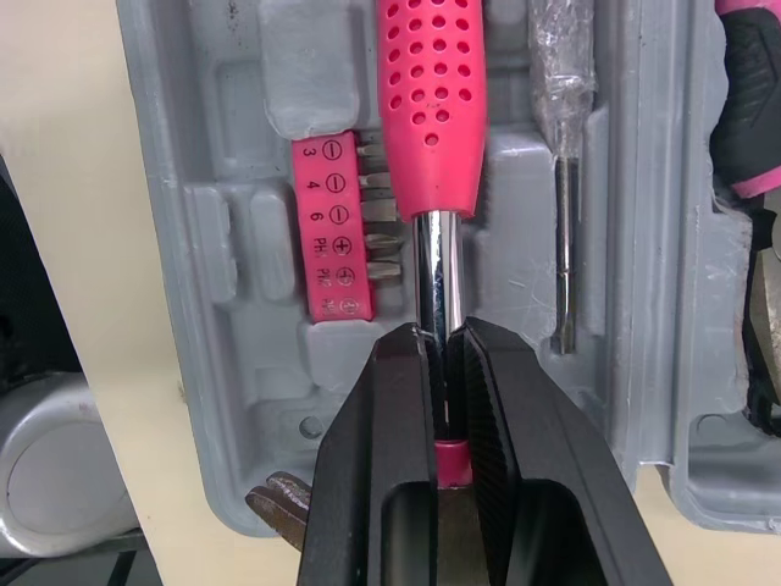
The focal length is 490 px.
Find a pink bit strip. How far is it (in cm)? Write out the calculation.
Location: (327, 227)
Endpoints: (321, 136), (343, 320)
Size in pixels = √((343 - 321)² + (320 - 136)²) = 185 px
True size ≈ 4.6 cm
Distance from the camera = focal length · true size / size in pixels = 490 · 4.6 / 185 = 12.2 cm
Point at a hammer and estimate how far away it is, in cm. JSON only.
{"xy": [427, 99], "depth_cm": 9.4}
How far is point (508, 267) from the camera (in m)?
0.119
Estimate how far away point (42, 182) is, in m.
0.138
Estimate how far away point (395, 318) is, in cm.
12.6
